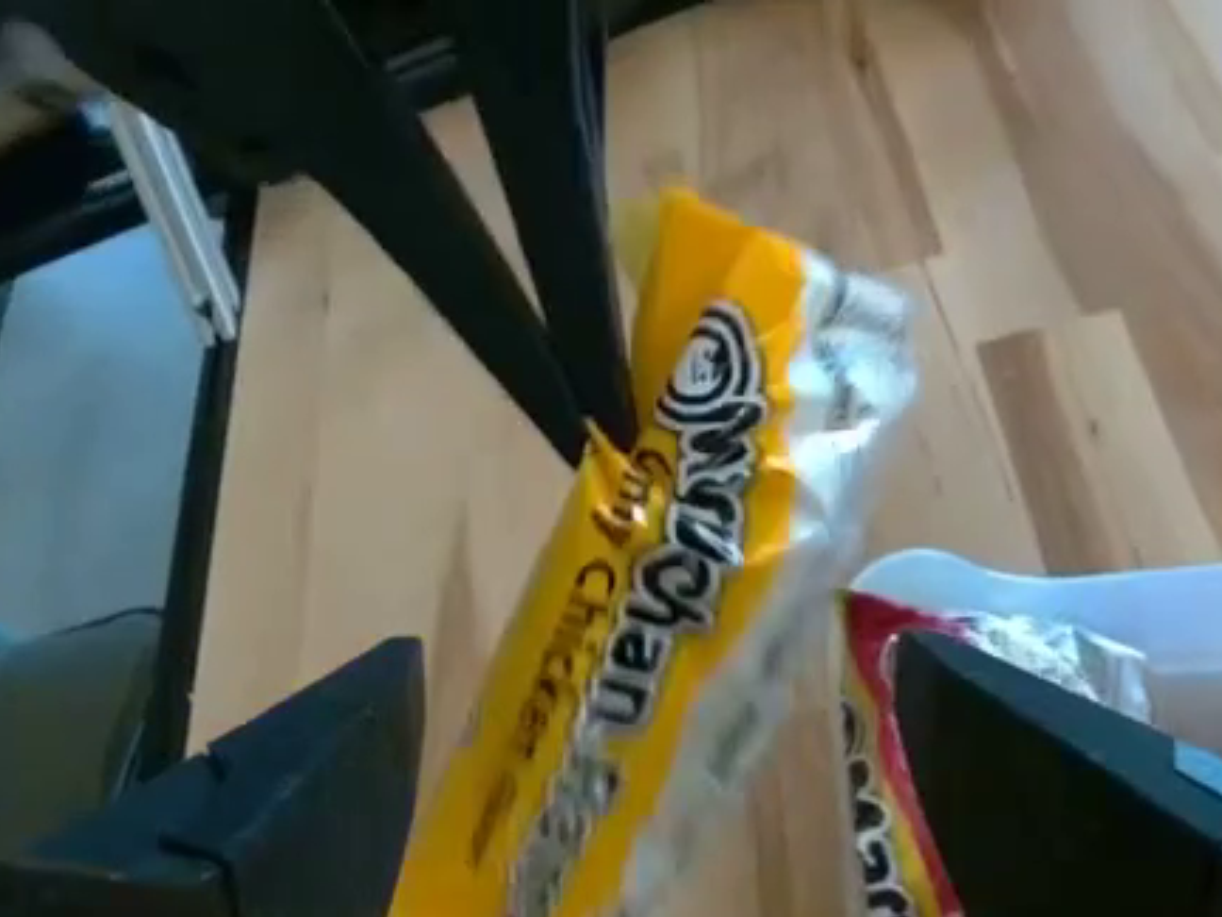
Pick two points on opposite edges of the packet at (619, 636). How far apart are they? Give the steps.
Actual size ≈ 3.8 cm
Endpoints: (521, 598), (787, 702)
Size in the image = √((787 - 521)² + (702 - 598)²) = 286 px
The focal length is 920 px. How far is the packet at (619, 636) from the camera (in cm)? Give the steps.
Distance from the camera = focal length · actual size / size in the image = 920 · 3.8 / 286 = 12.2 cm
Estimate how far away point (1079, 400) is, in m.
0.287
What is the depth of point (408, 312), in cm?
41.6
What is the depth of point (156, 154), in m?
0.431
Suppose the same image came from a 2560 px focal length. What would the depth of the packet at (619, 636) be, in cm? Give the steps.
Distance from the camera = focal length · actual size / size in the image = 2560 · 3.8 / 286 = 34.0 cm
